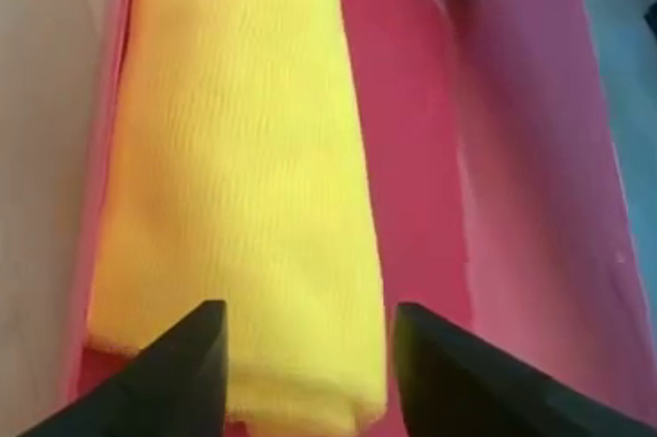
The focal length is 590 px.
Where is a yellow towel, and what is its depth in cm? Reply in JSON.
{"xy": [236, 216], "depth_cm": 15.8}
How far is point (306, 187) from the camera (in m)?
0.17
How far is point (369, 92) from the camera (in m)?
0.26
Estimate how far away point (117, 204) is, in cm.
16.7
